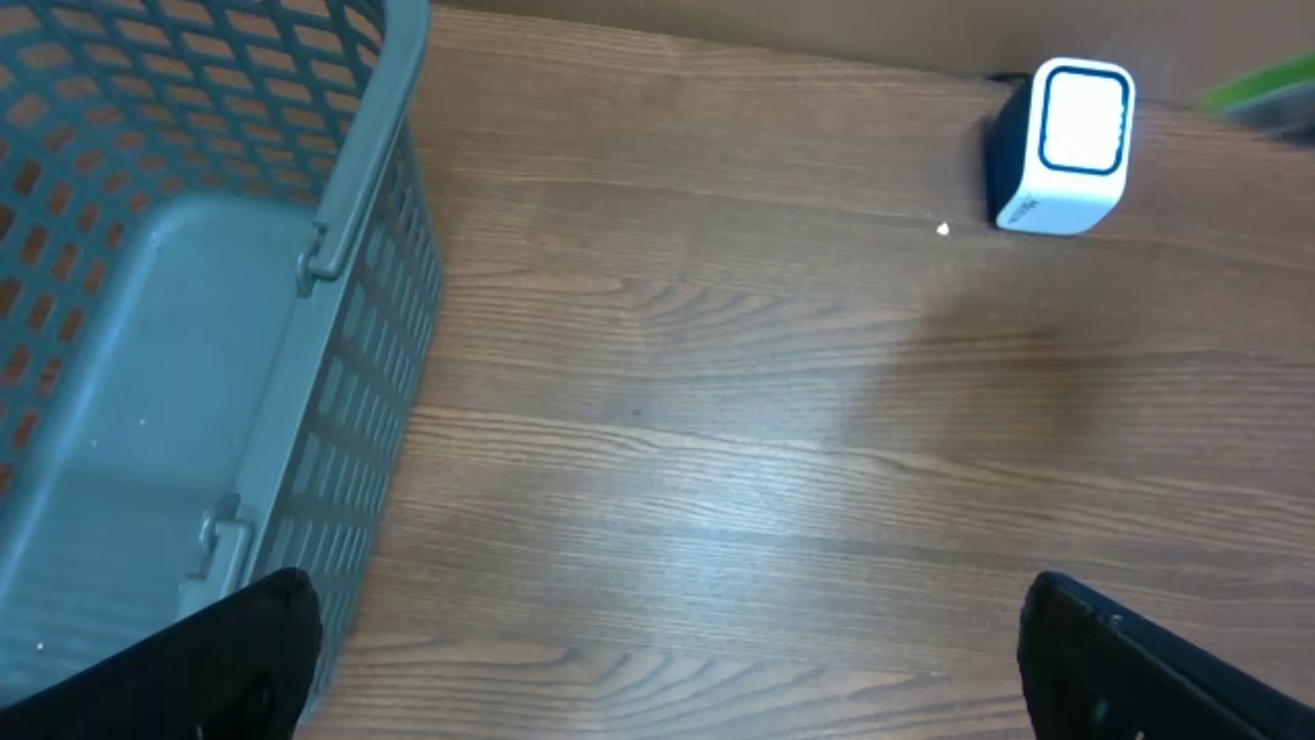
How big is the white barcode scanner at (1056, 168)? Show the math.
Actual size ≈ 14.3 cm
Opposite edges: (1050, 234), (1067, 58)
Apparent size = √((1067 - 1050)² + (234 - 58)²) = 177 px
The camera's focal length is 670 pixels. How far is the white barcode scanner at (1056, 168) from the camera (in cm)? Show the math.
Depth = focal length · actual size / apparent size = 670 · 14.3 / 177 = 54.1 cm
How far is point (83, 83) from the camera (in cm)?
40.2
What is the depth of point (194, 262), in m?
0.52
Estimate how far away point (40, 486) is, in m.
0.46
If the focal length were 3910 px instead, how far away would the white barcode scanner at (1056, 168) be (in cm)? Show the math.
Depth = focal length · actual size / apparent size = 3910 · 14.3 / 177 = 315.9 cm
